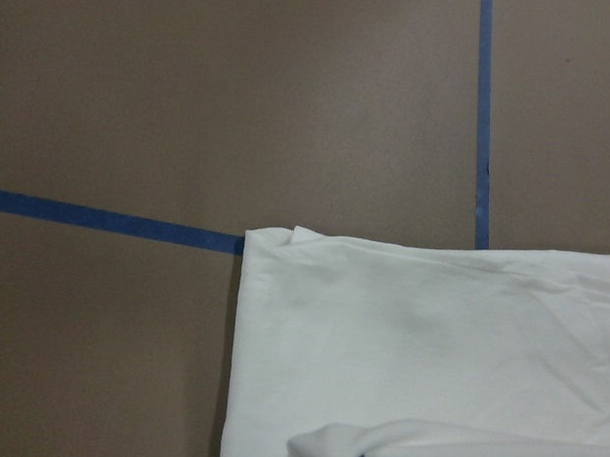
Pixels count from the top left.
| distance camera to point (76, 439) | 20.3 centimetres |
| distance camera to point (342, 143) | 27.6 centimetres |
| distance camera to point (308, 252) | 24.4 centimetres |
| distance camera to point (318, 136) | 27.2 centimetres |
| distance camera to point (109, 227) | 22.6 centimetres |
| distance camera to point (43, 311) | 21.0 centimetres |
